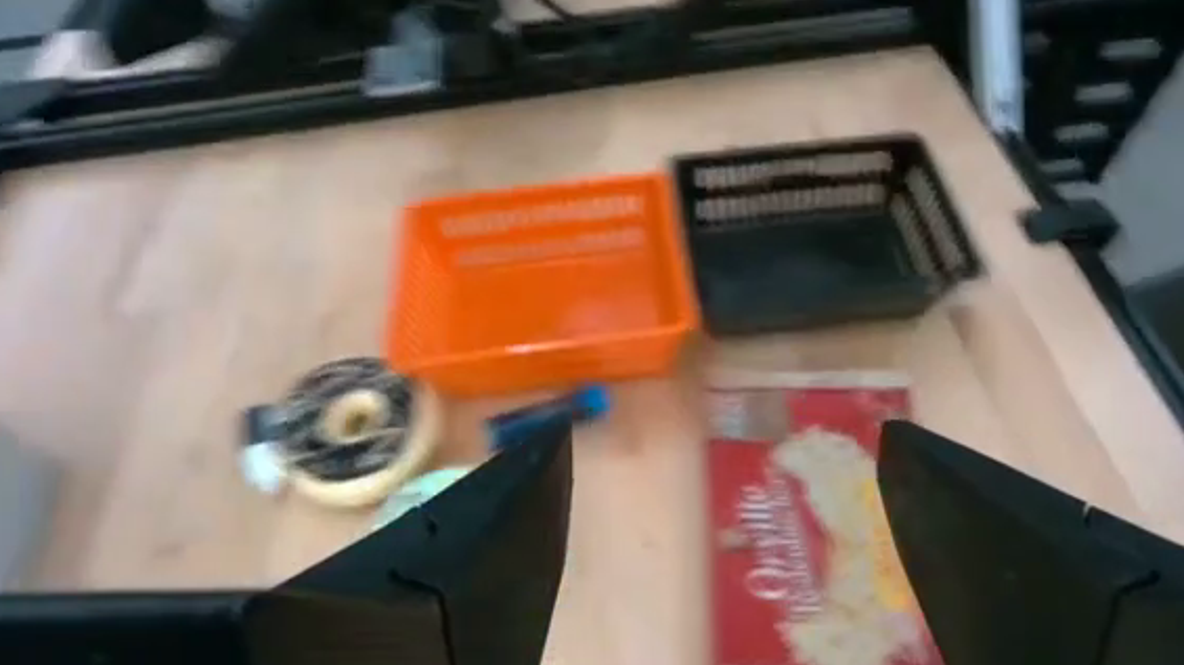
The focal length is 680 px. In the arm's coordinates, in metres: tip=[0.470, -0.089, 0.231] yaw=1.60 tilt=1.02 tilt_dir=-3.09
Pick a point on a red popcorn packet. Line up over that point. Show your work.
Red popcorn packet: pixel (820, 634)
Going straight down, the gripper lands: below the picture
Error right in the picture ≈ 0.050 m
Error up in the picture ≈ 0.024 m
Picture right, in the arm's axes = (cos(yaw), sin(yaw)) = (cos(1.60), sin(1.60)) = (-0.029, 1.000)
Picture up, in the arm's axes = (-sin(yaw), cos(yaw)) = (-1.000, -0.029)
Move = error right · picture right + error up · picture up = 0.050 · (-0.029, 1.000) + 0.024 · (-1.000, -0.029) = (-0.025, 0.049) m
New position = tip + move = (0.470, -0.089) + (-0.025, 0.049) = (0.445, -0.040) m
Length of the move = √((-0.025)² + 0.049²) = 0.055 m
Lined up before the move (within 0.02 m)? 0.055 ≥ 0.02, so no
